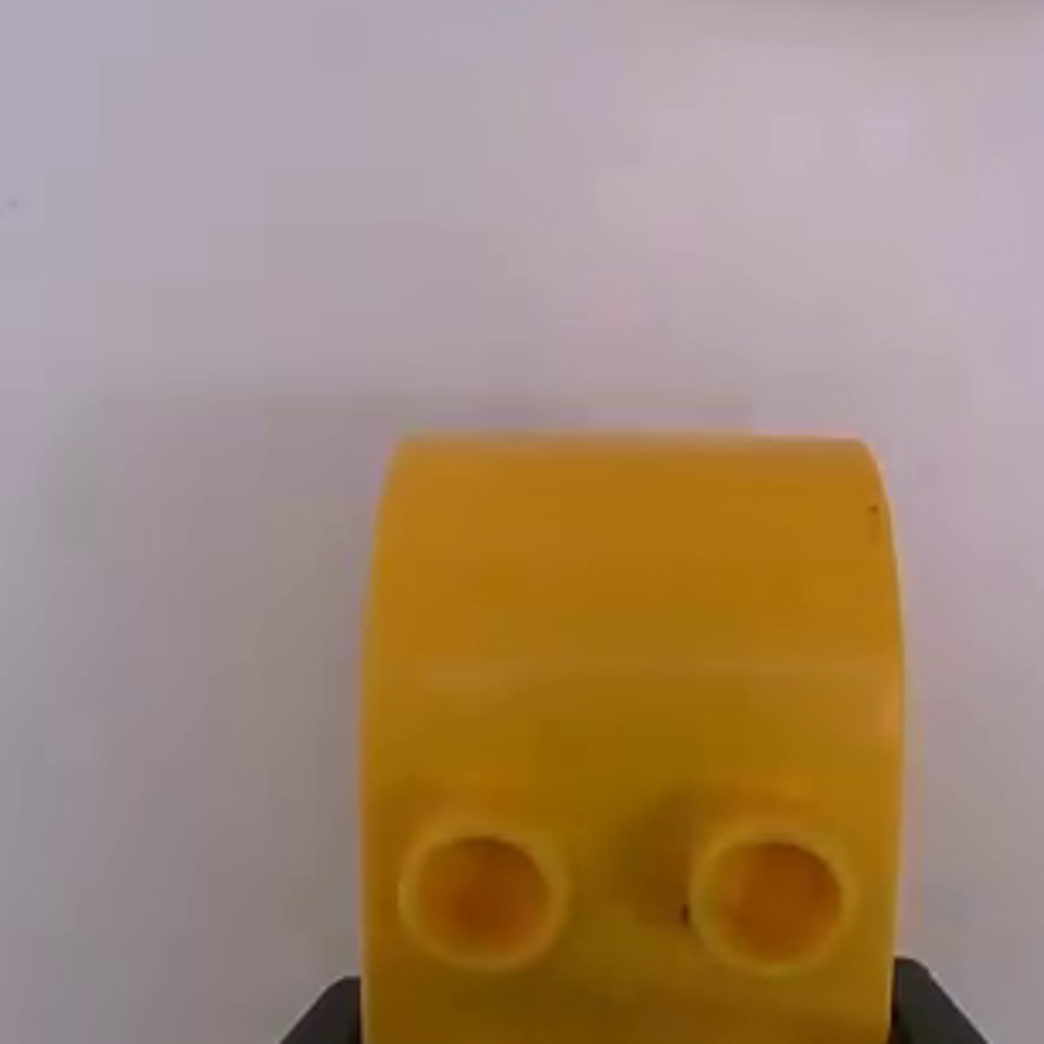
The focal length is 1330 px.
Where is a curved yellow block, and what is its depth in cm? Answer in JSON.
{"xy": [630, 651], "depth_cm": 7.7}
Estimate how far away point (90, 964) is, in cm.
12.2
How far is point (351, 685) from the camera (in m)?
0.119
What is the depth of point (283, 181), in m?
0.117
